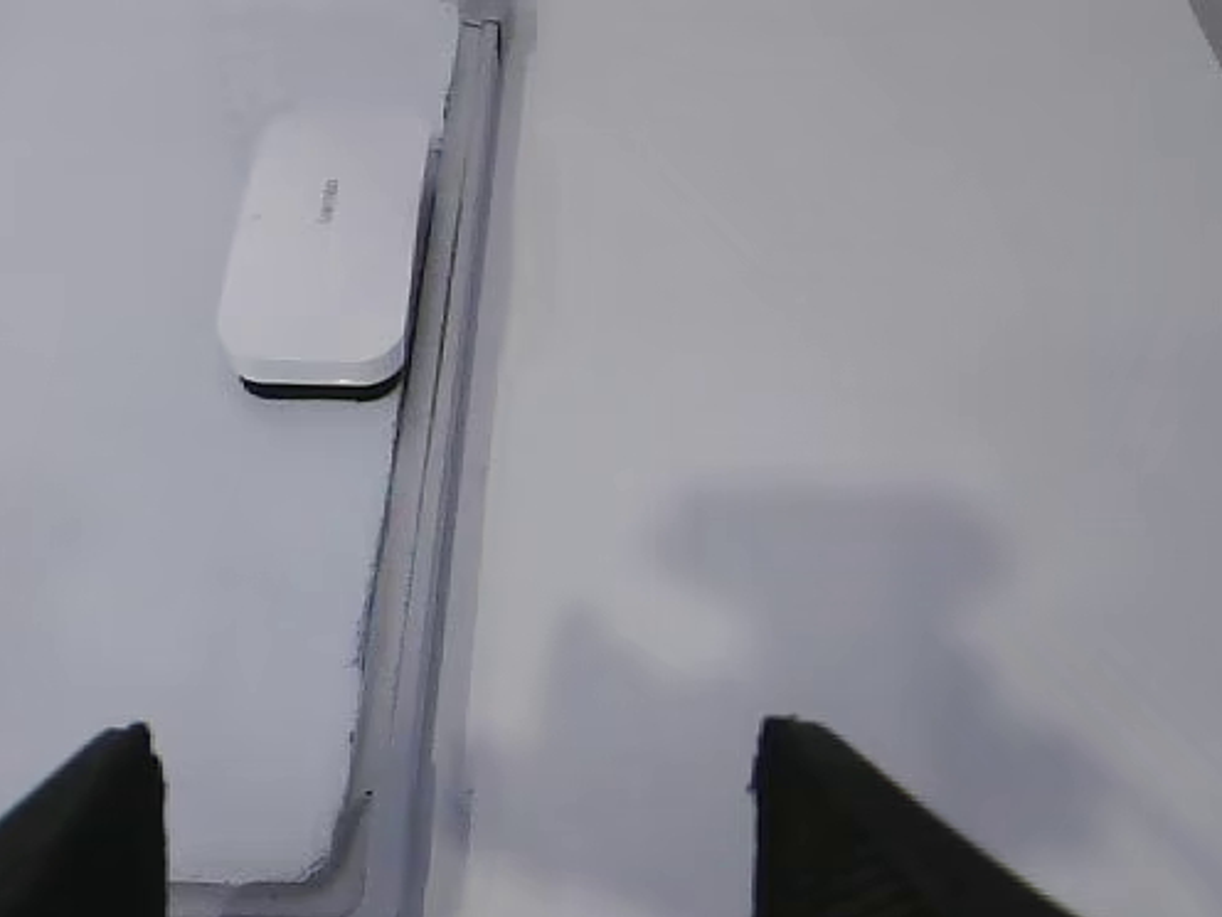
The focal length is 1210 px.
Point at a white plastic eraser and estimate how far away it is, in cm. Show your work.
Pixel: (319, 284)
Opposite edges: (232, 242), (415, 262)
Size in pixels = sqrt((415 - 232)^2 + (262 - 242)^2) = 184 px
Actual size: about 6.3 cm
Distance from the camera = focal length * actual size / size in pixels = 1210 * 6.3 / 184 = 41.4 cm
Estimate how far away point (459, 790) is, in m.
0.332
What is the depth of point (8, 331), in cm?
43.0
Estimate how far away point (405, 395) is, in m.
0.400
